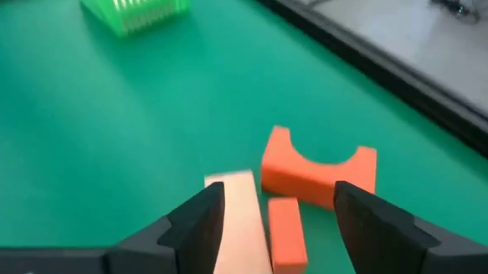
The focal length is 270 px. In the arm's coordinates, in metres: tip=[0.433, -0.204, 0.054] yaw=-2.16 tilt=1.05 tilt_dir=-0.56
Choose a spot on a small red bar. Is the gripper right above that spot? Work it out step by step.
Small red bar: at (286, 236)
Going straight down, the gripper lands at: (275, 224)
Error right in the picture: about 0.005 m
Error up in the picture: about -0.006 m
Picture right, in the arm's axes = (cos(yaw), sin(yaw)) = (cos(-2.16), sin(-2.16)) = (-0.556, -0.831)
Picture up, in the arm's axes = (-sin(yaw), cos(yaw)) = (0.831, -0.556)
Move = error right * picture right + error up * picture up = 0.005 * (-0.556, -0.831) + (-0.006) * (0.831, -0.556) = (-0.008, -0.001) m
New position = tip + move = (0.433, -0.204) + (-0.008, -0.001) = (0.425, -0.205) m
Length of the move = sqrt((-0.008)^2 + (-0.001)^2) = 0.008 m
Lined up (within 0.02 m)? 0.008 < 0.02, so yes
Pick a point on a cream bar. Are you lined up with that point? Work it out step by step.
Cream bar: at (238, 228)
Going straight down, the gripper lands at: (275, 224)
Error right in the picture: about -0.020 m
Error up in the picture: about 0.002 m
Picture right, in the arm's axes = (cos(yaw), sin(yaw)) = (cos(-2.16), sin(-2.16)) = (-0.556, -0.831)
Picture up, in the arm's axes = (-sin(yaw), cos(yaw)) = (0.831, -0.556)
Move = error right * picture right + error up * picture up = -0.020 * (-0.556, -0.831) + 0.002 * (0.831, -0.556) = (0.013, 0.016) m
New position = tip + move = (0.433, -0.204) + (0.013, 0.016) = (0.446, -0.188) m
Length of the move = sqrt(0.013^2 + 0.016^2) = 0.021 m
Lined up (within 0.02 m)? 0.021 >= 0.02, so no
